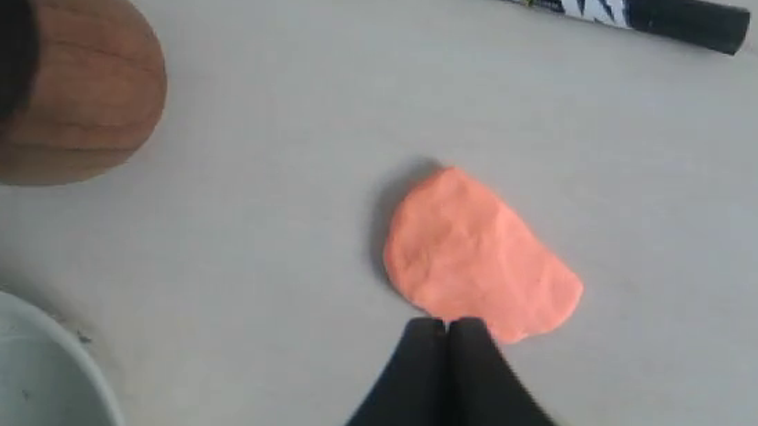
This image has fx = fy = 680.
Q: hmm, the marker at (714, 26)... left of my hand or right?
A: Right.
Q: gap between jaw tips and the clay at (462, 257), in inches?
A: 4.7 in.
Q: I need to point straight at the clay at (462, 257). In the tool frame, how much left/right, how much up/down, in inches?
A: Right by 0.3 in and down by 1.4 in.
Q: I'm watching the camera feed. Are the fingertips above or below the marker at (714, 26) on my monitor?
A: Below.
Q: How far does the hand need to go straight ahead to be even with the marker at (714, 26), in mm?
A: 136 mm.
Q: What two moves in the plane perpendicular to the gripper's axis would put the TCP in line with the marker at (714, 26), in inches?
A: Right by 3.7 in and up by 1.6 in.
